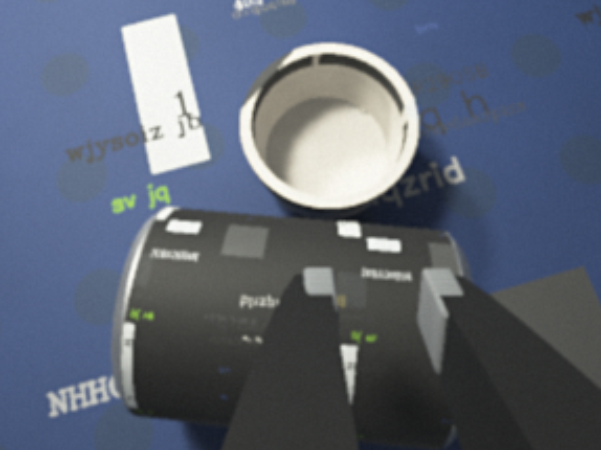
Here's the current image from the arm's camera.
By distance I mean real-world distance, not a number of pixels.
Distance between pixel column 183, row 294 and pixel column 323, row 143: 11.1 cm
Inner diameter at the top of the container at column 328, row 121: 6.3 cm
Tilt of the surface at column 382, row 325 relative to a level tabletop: 1 degree
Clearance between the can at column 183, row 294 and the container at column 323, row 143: 0.6 cm
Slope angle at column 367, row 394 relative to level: 33 degrees
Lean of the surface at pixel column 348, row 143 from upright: 90 degrees
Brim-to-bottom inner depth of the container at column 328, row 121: 3.4 cm
